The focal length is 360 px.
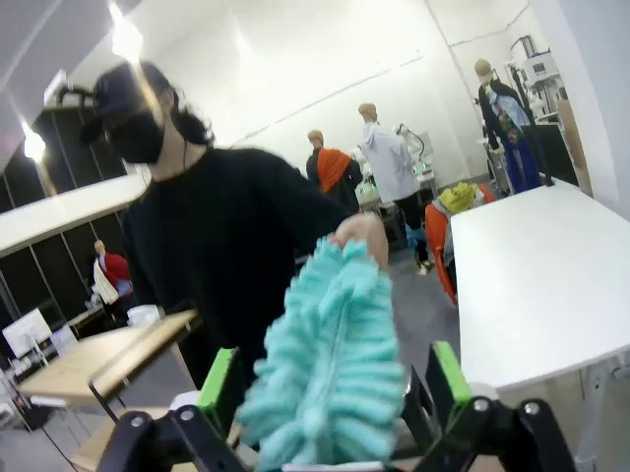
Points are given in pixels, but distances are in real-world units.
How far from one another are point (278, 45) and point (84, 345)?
5.90 m

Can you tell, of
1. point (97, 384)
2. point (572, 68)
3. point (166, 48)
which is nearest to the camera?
point (97, 384)

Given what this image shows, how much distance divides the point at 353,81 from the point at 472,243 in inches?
198.58

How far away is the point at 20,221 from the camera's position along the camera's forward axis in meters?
4.91

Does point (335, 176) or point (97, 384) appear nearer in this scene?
point (97, 384)

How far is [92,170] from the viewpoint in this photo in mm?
6329

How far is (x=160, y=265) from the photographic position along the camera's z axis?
0.72 metres

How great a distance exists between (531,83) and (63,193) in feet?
24.88

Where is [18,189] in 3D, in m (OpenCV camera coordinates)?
(-5.608, -1.081, 4.904)

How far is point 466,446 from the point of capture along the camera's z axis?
0.262 feet

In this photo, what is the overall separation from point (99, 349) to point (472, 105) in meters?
6.43

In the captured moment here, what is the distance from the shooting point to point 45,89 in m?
1.50

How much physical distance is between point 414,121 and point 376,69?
3.582ft

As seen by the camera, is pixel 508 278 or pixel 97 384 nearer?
pixel 97 384

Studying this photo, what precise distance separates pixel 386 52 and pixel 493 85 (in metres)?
3.09

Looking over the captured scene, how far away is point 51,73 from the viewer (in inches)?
54.84

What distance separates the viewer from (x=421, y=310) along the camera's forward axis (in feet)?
8.58

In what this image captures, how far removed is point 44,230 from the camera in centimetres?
536.2

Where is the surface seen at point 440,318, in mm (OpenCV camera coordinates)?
(881, 507, 2378)

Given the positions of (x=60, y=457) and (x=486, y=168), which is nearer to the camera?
(x=60, y=457)

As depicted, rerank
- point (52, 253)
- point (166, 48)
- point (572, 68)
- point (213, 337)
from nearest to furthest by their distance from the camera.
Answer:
point (213, 337), point (572, 68), point (166, 48), point (52, 253)

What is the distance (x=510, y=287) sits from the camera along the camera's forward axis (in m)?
0.81

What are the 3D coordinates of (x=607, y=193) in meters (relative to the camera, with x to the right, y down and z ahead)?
(1.214, -0.223, 1.106)
